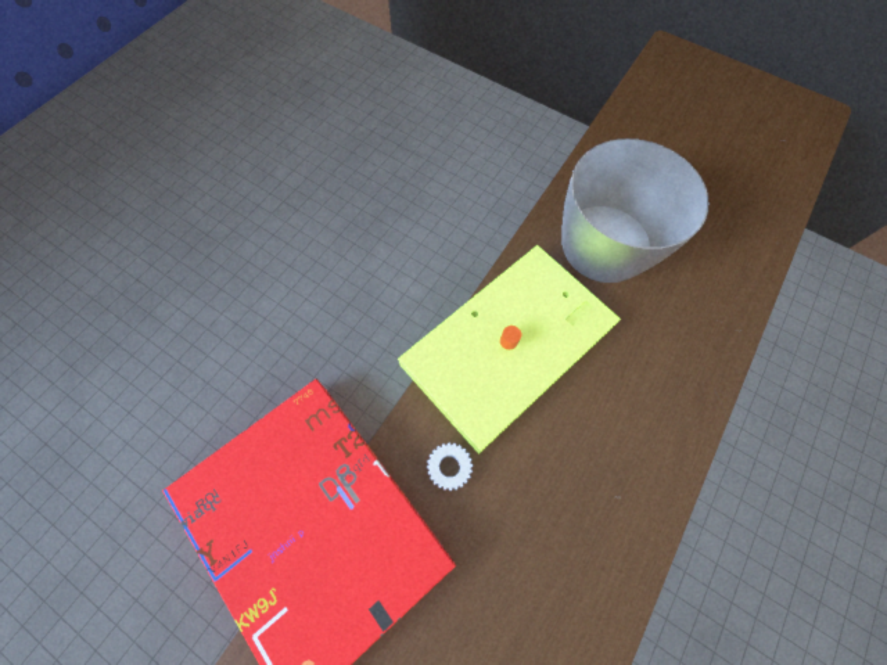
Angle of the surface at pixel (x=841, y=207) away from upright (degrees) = 0
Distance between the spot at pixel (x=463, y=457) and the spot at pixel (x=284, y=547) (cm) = 12.0
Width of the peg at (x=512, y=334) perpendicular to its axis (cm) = 1.3
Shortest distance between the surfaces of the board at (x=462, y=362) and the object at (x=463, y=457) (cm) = 0.6
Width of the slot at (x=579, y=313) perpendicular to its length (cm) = 0.7
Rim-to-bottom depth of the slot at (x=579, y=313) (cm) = 0.4
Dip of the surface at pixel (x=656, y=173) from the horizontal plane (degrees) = 83
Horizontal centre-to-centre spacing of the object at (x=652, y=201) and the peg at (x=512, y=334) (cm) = 12.8
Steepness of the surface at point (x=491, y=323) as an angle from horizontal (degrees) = 0
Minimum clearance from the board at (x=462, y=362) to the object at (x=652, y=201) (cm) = 1.2
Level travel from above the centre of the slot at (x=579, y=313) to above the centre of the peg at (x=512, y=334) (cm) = 5.8
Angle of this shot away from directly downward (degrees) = 22
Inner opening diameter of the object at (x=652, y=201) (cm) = 9.2
